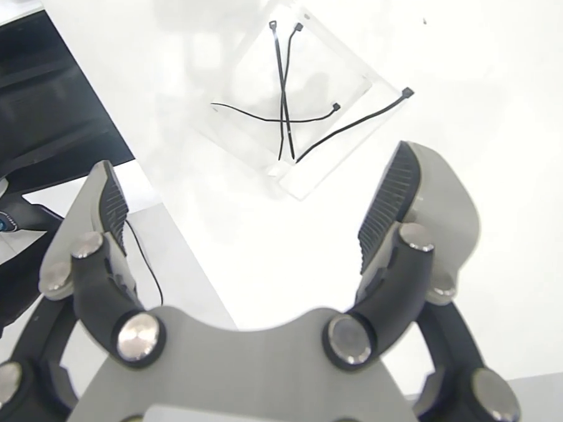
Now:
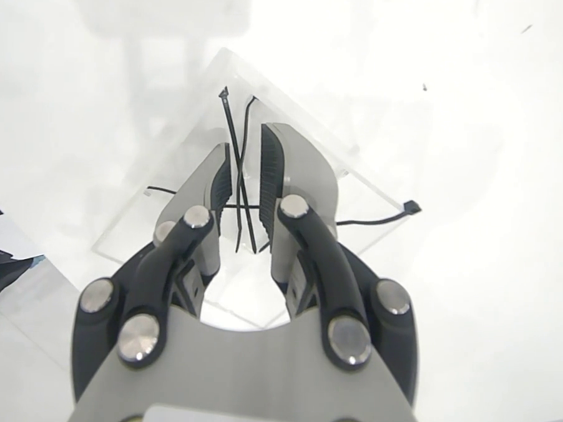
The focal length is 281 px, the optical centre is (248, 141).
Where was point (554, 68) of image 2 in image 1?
[527, 3]
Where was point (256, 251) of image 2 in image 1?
[295, 159]
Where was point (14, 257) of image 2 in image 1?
hidden
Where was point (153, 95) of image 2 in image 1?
[225, 29]
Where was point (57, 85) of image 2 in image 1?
[163, 23]
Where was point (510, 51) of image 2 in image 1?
out of view
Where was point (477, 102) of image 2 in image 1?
[466, 32]
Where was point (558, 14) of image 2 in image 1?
out of view
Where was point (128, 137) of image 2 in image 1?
[205, 62]
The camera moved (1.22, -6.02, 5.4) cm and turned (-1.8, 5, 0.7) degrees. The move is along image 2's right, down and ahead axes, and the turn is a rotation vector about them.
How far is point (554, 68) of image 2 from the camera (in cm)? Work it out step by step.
In image 1: (527, 3)
Lens distortion: small
Without the rotation = (527, 3) rotated by (1.8, -5, -0.7) degrees = (484, 0)
Parallax in x = 484 - 554 = -70 px
Pixels from centre = 484 - 248 = 236 px
Depth = (focal length * move right - pixels from centre * move ahead) / parallax = (281 * 1.22 - 236 * 5.4) / (-70) = (342.82 - 1274.4) / (-70) = -931.58 / (-70) = 13.3 cm
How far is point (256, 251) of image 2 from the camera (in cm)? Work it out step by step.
In image 1: (295, 159)
Lens distortion: small
Without the rotation = (295, 159) rotated by (1.8, -5, -0.7) degrees = (270, 150)
Parallax in y = 150 - 251 = -101 px
Pixels from centre = 150 - 141 = 9 px
Depth = (focal length * move down - pixels from centre * move ahead) / parallax = (281 * (-6.02) - 9 * 5.4) / (-101) = (-1691.62 - 48.6) / (-101) = -1740.22 / (-101) = 17.2 cm
